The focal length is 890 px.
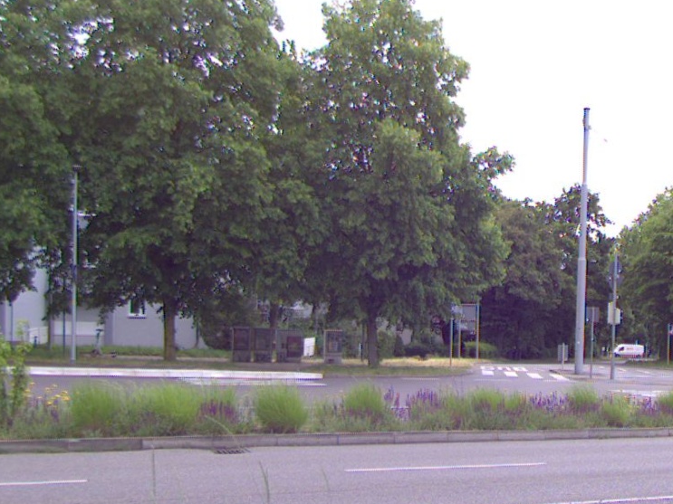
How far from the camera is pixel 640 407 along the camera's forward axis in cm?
1703

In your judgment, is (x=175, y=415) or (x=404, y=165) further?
(x=404, y=165)

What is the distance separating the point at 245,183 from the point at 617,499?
2336cm

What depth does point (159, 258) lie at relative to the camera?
33648mm

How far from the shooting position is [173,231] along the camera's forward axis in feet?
102

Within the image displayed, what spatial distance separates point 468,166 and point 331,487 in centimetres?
2650

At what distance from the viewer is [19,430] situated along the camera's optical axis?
13106mm

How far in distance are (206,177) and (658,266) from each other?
38.6 m

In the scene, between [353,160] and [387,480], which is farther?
[353,160]

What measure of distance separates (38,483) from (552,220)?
235ft

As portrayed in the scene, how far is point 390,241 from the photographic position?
3185 centimetres

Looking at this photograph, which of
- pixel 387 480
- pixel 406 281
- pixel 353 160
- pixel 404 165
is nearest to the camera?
pixel 387 480

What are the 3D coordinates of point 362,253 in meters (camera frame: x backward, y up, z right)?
(-31.91, -0.09, 0.99)

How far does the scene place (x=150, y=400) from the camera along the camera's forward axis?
13.7 m

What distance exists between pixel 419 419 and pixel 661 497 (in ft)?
23.3

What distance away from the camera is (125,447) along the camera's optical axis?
12696 millimetres

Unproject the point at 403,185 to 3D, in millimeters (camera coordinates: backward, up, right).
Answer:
(-31836, 2256, 2423)

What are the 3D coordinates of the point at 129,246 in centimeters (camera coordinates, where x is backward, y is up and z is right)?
(-3098, 11, -678)

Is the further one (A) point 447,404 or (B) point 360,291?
(B) point 360,291

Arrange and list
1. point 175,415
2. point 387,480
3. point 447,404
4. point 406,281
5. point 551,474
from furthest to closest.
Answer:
point 406,281, point 447,404, point 175,415, point 551,474, point 387,480

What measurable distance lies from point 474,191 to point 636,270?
3360cm

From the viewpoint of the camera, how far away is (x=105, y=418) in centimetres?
1351

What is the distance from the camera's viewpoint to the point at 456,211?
35605 mm
